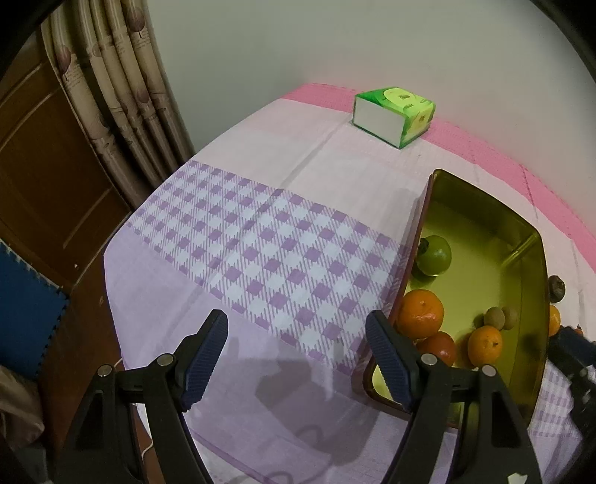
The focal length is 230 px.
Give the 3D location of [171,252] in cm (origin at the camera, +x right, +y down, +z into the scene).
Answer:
(-13.7, 0.0, 22.6)

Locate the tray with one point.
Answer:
(536, 298)

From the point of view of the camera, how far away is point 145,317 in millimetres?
189

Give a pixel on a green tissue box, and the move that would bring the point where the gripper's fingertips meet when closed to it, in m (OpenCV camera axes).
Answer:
[395,115], offset (0.145, -0.236, 0.140)

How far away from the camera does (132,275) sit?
0.213m

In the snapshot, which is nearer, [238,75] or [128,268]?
[128,268]

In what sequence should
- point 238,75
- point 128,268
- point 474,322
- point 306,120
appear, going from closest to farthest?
point 474,322 < point 128,268 < point 306,120 < point 238,75

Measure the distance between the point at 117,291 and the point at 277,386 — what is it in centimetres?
20.6

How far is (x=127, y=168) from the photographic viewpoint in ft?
2.449

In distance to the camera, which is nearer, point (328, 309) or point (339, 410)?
point (339, 410)

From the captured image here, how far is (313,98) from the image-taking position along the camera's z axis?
411 millimetres

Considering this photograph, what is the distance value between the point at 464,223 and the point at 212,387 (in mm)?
323

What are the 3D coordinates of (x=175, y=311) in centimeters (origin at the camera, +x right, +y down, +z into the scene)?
(-11.5, 5.5, 19.2)

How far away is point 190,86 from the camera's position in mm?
660

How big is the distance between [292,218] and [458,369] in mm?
204

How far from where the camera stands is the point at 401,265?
20.7 cm

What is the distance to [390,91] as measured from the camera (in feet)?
0.979

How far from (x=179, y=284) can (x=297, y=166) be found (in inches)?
7.94

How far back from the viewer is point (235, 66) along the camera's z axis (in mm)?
521
